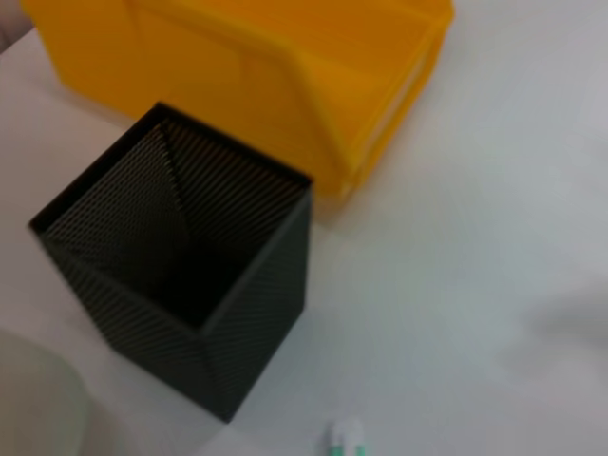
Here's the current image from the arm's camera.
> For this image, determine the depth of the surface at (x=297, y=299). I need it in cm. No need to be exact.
27 cm
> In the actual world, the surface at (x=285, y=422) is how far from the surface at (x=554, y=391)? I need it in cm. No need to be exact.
13 cm
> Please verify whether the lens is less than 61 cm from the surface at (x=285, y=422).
yes
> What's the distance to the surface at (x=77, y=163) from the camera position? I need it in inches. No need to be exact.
13 in
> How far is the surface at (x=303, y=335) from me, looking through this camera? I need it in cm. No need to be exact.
29 cm
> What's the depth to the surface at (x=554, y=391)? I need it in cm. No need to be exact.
27 cm
